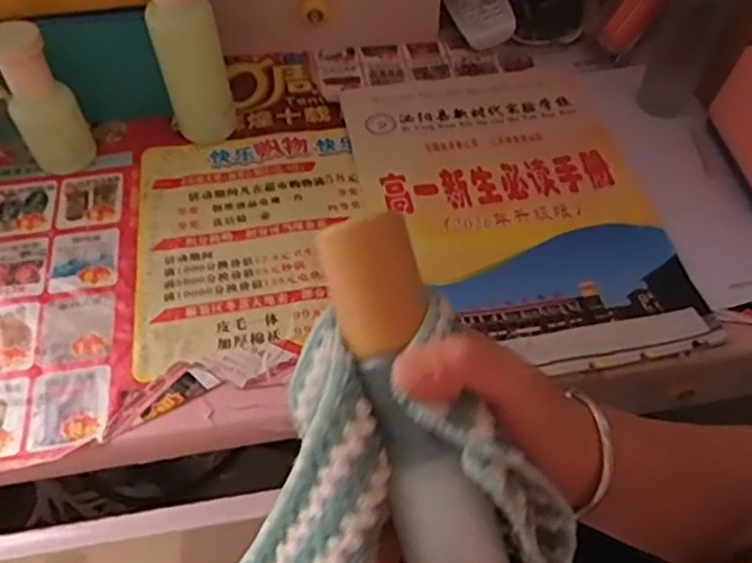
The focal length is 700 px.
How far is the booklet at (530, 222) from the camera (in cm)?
51.7
